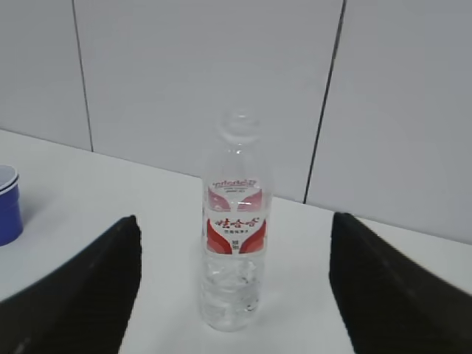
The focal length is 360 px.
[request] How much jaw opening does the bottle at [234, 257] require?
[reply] 5.7 cm
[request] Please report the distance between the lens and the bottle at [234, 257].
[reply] Its depth is about 31.6 cm.
